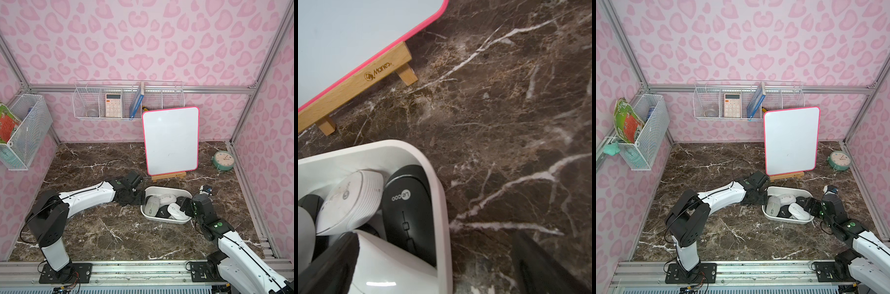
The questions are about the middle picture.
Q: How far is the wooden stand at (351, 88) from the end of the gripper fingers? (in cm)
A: 19.2
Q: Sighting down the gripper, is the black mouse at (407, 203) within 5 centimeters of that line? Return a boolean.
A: True
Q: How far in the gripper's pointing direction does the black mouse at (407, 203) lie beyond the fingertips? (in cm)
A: 5.2
